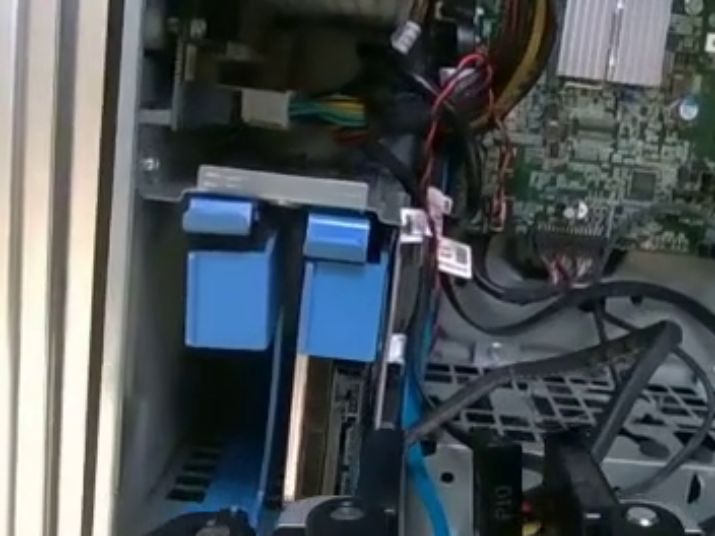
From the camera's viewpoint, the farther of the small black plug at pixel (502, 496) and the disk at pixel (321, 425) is the disk.
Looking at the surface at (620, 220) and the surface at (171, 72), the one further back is the surface at (620, 220).
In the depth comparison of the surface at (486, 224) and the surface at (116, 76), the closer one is the surface at (116, 76).
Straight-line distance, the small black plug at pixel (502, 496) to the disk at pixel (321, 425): 7.5 centimeters.
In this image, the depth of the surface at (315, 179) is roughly 20.7 centimeters.
